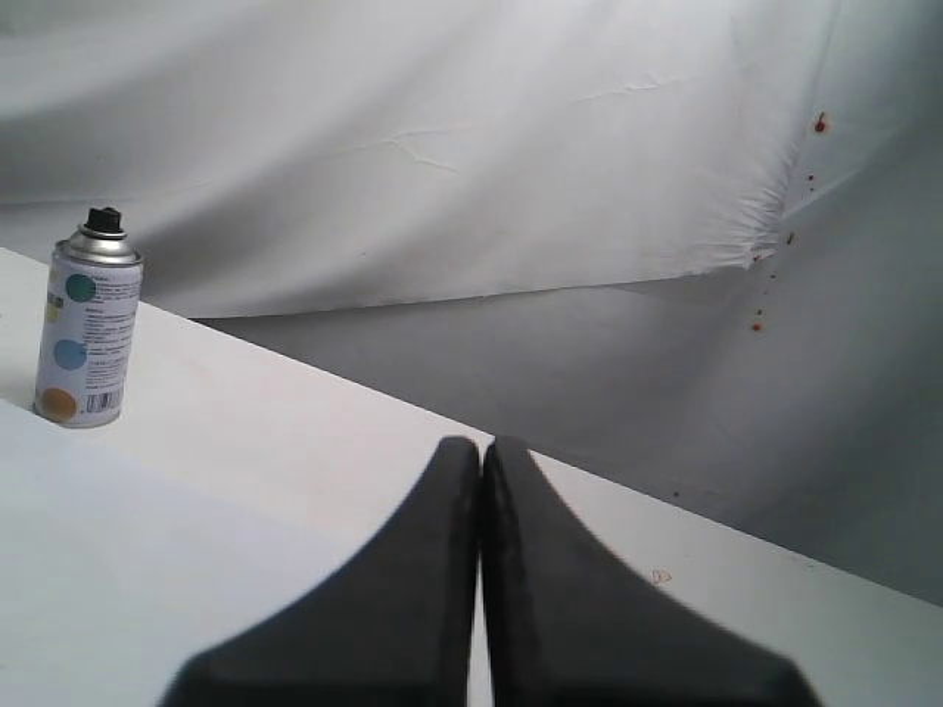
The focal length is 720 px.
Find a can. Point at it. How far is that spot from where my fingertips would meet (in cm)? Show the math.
Where the fingertips would meet: at (480, 527), depth ~ 12.0 cm
Can: at (87, 332), depth ~ 50.9 cm
Forward = object depth - fingertip depth = 50.9 - 12.0 = 38.9 cm
Right of the fingertips ~ -26.8 cm
Down from the fingertips ~ -2.7 cm
Straight-line distance = sqrt(forward**2 + right**2 + down**2) = sqrt(38.9**2 + (-26.8)**2 + (-2.7)**2) = 47.3 cm
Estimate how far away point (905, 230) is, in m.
0.83
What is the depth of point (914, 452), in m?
0.87
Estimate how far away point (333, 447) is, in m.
0.62
